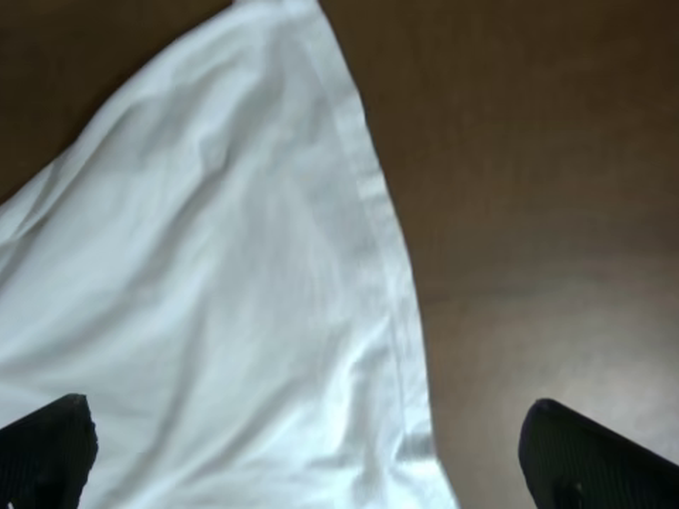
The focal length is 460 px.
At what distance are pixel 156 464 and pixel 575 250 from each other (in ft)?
1.108

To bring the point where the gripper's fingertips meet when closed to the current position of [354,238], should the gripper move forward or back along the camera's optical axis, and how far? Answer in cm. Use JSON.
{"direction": "forward", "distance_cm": 21.8}

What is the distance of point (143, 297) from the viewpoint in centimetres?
32.3

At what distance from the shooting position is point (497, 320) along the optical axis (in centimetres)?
32.0

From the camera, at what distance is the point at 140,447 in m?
0.339

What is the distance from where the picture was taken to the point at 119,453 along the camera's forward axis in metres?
0.340

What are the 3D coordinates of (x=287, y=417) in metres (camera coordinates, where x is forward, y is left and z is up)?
(0.333, 0.038, -0.119)

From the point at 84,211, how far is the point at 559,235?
0.327 metres

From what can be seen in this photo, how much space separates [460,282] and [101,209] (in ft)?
0.838

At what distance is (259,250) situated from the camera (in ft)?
1.037

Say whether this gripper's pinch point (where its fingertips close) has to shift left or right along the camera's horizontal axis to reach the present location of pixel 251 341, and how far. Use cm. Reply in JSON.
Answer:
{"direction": "left", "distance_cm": 5.7}

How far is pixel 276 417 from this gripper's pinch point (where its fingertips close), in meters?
0.256

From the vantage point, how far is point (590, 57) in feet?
0.960

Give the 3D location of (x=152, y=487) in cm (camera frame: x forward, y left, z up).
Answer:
(34.4, 14.5, -18.0)

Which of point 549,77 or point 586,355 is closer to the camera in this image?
point 549,77

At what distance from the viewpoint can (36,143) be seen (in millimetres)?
309

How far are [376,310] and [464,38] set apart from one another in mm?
184

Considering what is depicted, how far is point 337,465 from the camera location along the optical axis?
338 millimetres

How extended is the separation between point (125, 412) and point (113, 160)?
0.187m

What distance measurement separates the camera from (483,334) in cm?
32.1

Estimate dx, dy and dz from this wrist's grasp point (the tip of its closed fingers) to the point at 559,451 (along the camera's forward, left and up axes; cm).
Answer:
(-1.0, -4.6, -0.1)

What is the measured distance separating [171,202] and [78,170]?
0.236 feet

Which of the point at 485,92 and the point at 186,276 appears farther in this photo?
the point at 186,276

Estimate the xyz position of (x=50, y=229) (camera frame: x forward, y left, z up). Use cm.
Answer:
(31.8, 21.0, 1.8)

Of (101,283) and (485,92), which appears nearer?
(485,92)
